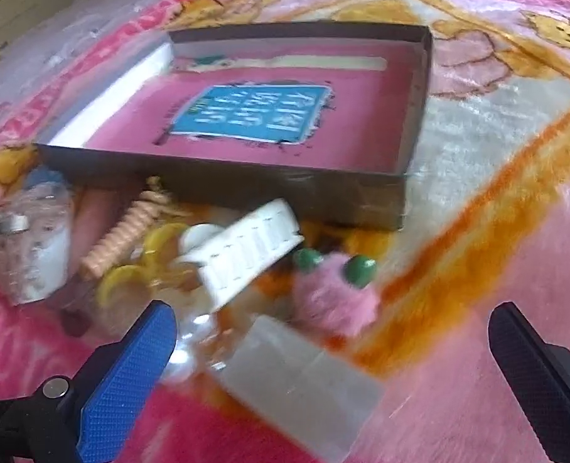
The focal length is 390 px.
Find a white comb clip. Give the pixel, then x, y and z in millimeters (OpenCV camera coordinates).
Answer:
[248,255], at (-17, 11, 181)

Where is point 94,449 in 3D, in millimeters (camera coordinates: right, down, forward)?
(-43, 48, 67)

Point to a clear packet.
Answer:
[302,393]

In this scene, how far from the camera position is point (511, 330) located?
0.089 m

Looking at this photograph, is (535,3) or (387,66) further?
(535,3)

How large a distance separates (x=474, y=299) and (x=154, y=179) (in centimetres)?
19.6

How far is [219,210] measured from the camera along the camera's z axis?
0.789 feet

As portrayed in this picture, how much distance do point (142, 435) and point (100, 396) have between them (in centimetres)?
11.3

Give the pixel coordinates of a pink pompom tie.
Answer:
(336, 296)

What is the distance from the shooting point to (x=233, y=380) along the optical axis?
0.554ft

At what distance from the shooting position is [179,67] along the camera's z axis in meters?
0.410

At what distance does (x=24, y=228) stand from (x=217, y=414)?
0.173 m

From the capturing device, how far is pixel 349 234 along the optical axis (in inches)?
8.35

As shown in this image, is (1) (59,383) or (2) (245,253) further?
(2) (245,253)

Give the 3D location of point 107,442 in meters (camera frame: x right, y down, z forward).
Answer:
(-0.042, 0.049, 0.072)

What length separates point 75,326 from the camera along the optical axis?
0.207 metres

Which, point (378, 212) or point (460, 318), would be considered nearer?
point (460, 318)

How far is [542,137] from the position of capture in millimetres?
226

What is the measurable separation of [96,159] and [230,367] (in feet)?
0.573

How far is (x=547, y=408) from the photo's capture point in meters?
0.066
